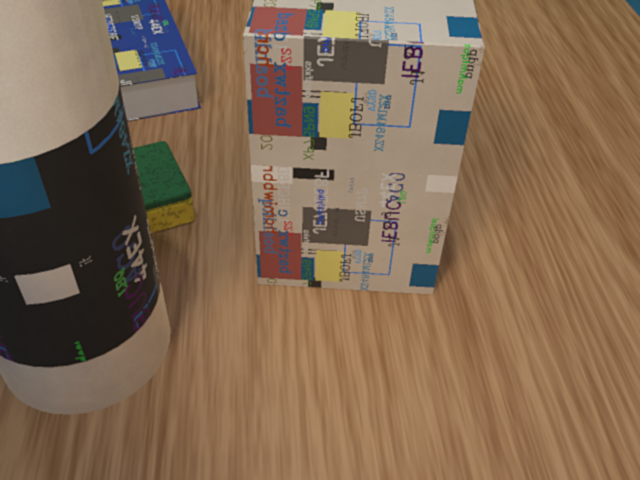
| 3D dist the box seen at (357, 137) to the surface at (585, 123) | 28 cm |
| depth at the surface at (235, 45) | 60 cm |
| depth of the box seen at (357, 137) | 32 cm |
